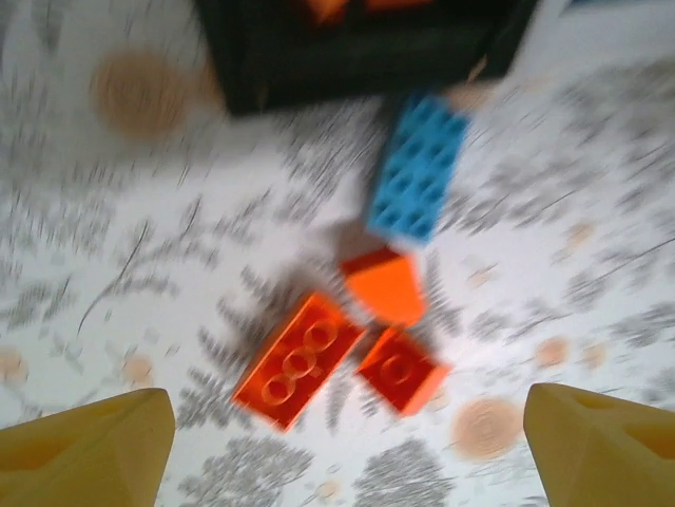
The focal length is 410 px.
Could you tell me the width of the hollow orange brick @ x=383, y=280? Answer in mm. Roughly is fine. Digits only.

27

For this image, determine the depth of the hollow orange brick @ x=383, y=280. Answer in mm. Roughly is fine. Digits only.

181

